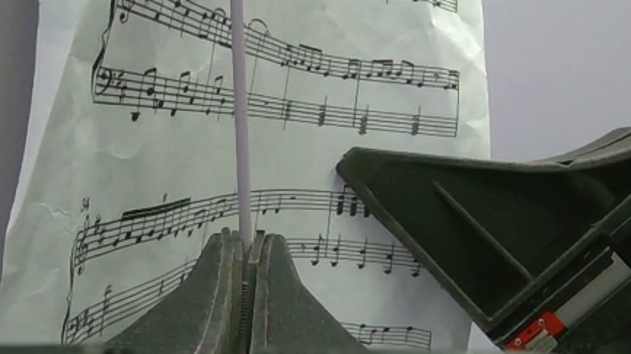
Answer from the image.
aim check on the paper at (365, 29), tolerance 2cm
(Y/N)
N
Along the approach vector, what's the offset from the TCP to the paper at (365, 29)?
0.10m
